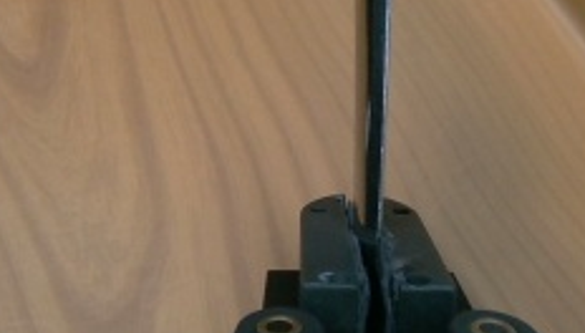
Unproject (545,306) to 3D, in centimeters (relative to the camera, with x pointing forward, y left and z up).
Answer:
(12.3, -5.8, -3.2)

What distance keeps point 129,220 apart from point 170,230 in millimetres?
10

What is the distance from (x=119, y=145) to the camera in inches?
5.49

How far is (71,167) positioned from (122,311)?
39mm

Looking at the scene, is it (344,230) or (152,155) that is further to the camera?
(152,155)

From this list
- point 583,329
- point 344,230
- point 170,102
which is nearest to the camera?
point 344,230

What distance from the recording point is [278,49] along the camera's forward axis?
0.489ft

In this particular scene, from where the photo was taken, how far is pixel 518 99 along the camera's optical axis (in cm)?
14.3

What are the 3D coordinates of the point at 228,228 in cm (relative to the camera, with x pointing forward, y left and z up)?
(13.1, 1.5, -1.5)

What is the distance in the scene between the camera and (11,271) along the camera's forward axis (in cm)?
12.8

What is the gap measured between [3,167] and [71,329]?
0.045m

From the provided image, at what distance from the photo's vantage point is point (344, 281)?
7.5cm

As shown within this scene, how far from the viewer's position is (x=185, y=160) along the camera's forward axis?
0.138m

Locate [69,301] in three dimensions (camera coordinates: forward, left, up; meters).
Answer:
(0.125, 0.051, -0.031)

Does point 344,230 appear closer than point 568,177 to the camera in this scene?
Yes

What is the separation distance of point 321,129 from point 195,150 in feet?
0.106

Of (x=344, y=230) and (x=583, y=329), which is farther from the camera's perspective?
(x=583, y=329)

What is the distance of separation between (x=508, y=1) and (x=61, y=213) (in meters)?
0.131

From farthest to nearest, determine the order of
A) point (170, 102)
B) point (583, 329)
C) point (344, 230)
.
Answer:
1. point (170, 102)
2. point (583, 329)
3. point (344, 230)

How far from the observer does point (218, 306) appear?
12.4 centimetres

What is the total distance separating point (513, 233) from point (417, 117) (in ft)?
0.122

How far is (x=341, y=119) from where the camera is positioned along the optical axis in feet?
0.463

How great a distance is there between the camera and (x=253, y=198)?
13.4cm
